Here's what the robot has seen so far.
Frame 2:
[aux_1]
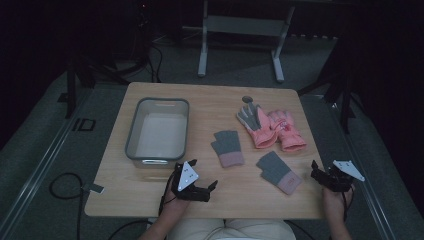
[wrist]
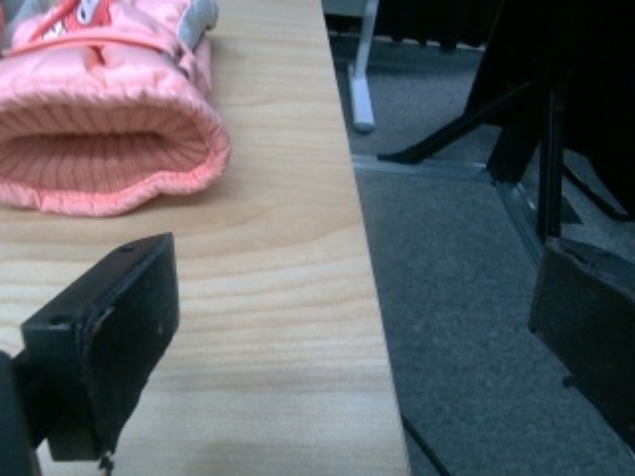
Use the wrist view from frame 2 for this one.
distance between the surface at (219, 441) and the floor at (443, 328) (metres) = 0.82
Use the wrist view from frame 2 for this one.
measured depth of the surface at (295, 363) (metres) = 0.14
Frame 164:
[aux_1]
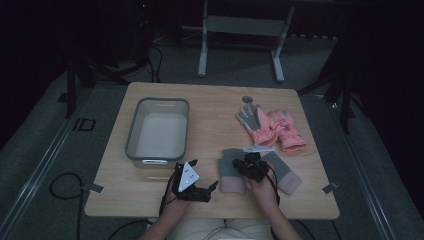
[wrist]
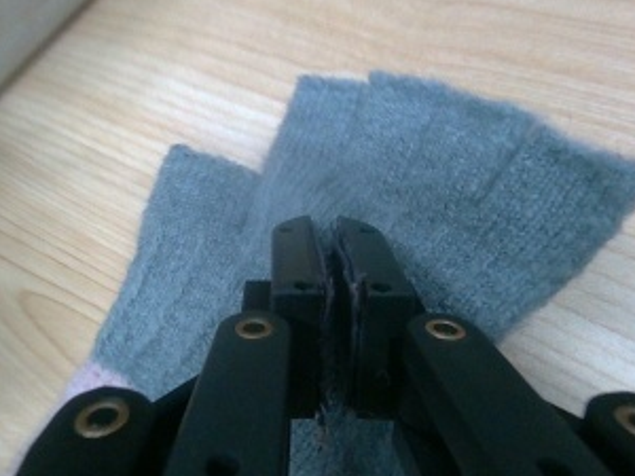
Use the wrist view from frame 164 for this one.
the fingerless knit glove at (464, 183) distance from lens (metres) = 0.11
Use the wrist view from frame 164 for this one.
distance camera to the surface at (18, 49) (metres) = 0.19
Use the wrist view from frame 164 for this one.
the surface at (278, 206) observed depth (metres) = 0.11
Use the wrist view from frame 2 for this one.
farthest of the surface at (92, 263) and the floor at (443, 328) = floor at (443, 328)
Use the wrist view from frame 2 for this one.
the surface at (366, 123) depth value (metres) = 1.36
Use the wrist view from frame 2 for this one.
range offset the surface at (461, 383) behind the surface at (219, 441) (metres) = 0.68
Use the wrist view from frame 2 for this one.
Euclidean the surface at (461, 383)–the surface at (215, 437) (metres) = 0.77
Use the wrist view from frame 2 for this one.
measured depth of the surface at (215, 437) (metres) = 0.12
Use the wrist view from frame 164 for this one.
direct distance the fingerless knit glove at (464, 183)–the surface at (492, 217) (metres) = 0.01
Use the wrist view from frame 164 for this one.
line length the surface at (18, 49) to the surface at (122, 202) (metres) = 0.10
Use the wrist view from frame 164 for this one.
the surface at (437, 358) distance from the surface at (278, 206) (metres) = 0.06
